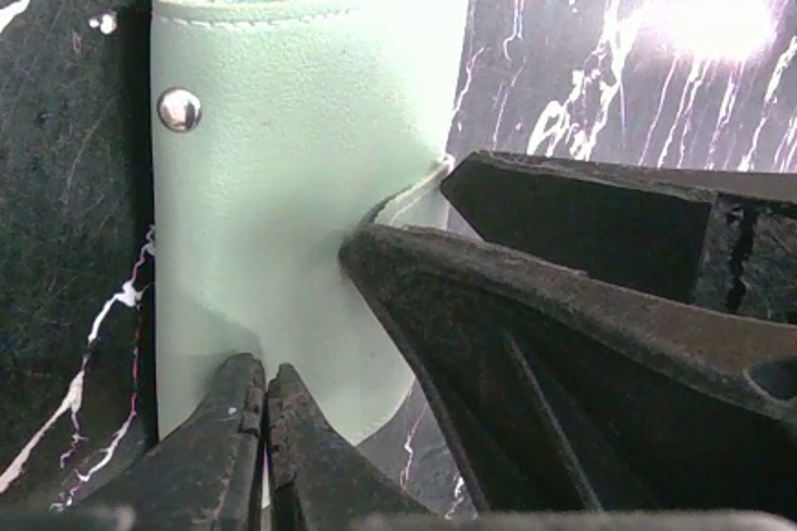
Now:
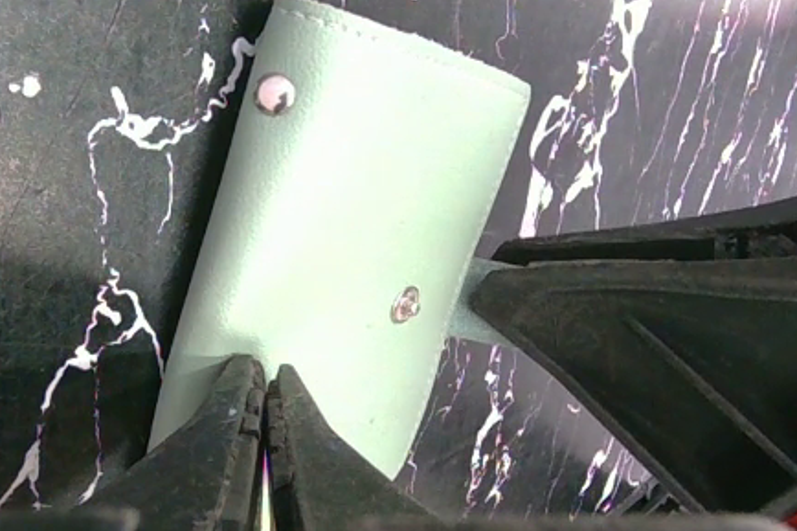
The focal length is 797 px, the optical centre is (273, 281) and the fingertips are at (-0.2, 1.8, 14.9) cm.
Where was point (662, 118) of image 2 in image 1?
[643, 138]
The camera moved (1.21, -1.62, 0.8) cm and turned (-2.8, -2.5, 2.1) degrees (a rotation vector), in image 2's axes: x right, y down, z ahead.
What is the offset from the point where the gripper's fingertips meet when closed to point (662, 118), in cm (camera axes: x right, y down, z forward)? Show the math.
Match in image 1: (643, 138)
Lens distortion: small
Corrected for the turn = (643, 138) rotated by (2.8, 2.5, -2.1) degrees = (684, 79)
Shift in y = 79 − 118 = -39 px
Pixels from centre = 79 − 281 = -202 px
Depth = (focal length × move down − pixels from centre × move ahead) ÷ shift = (797 × (-1.62) − (-202) × 0.8) ÷ (-39) = (-1291.14 − (-161.6)) ÷ (-39) = -1129.54 ÷ (-39) = 29.0 cm
Right of the camera ≈ 14.3 cm
Down from the camera ≈ -6.0 cm
From the fingertips = (right, down, depth) − fingertips = (14.3, -6.0, 29.0) − (-0.2, 1.8, 14.9) = (14.5, -7.8, 14.1) cm
If I closed now, would that point be between the fingertips? no
